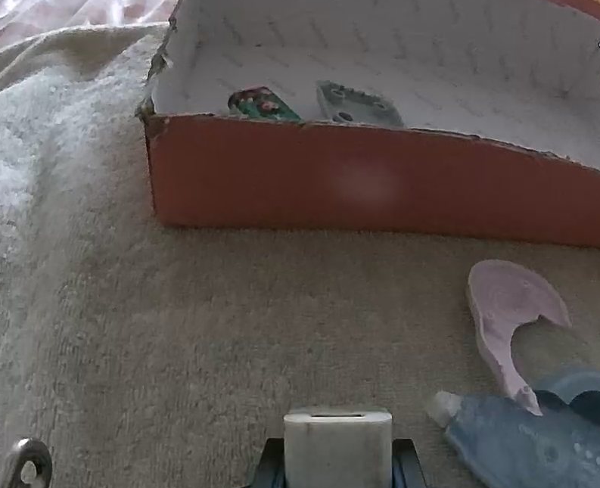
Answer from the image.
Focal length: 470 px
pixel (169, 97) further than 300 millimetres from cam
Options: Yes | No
No
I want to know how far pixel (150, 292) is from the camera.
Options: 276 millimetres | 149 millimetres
149 millimetres
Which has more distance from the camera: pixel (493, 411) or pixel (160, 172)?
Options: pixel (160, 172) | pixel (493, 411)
pixel (160, 172)
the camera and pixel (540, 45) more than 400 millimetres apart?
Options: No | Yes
No
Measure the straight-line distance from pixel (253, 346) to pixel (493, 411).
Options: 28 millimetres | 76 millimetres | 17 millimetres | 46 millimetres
76 millimetres
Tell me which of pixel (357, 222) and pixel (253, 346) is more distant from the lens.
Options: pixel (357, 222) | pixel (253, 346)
pixel (357, 222)
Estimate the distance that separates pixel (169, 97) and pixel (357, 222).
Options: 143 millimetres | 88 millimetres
88 millimetres
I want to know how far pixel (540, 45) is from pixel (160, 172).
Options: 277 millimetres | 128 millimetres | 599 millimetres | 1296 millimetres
277 millimetres
